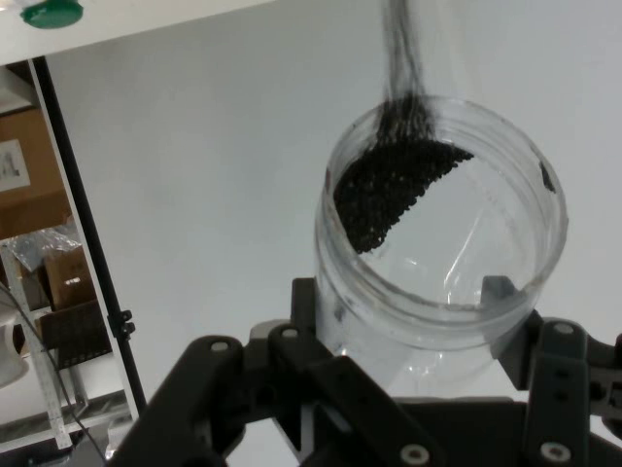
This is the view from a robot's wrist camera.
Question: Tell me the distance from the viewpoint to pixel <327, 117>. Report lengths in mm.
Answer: 967

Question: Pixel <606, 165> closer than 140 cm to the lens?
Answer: yes

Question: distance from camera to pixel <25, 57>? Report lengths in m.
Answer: 0.713

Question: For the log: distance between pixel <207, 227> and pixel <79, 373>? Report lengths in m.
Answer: 2.545

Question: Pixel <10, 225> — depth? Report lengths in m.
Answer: 1.243

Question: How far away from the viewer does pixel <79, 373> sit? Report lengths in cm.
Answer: 316.7

